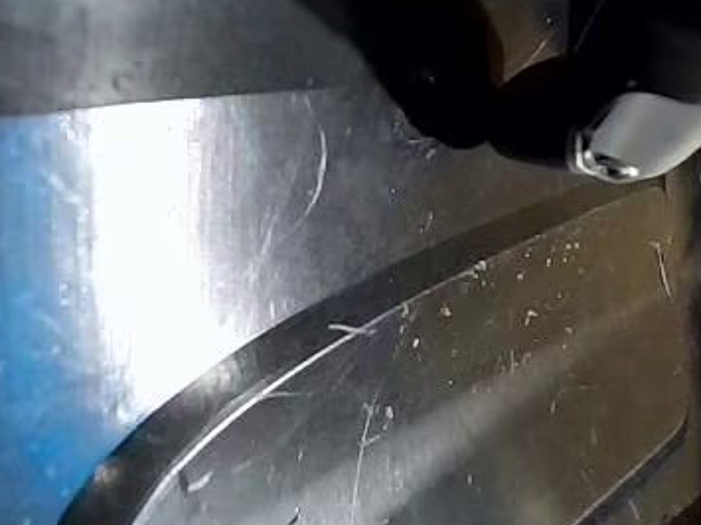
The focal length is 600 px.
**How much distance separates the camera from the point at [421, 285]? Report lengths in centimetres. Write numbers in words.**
Ten centimetres

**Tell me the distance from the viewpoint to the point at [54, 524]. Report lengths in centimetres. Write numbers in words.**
Seven centimetres

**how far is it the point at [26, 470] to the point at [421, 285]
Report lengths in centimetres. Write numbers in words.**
Six centimetres

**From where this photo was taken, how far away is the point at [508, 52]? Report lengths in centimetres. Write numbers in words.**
Eleven centimetres

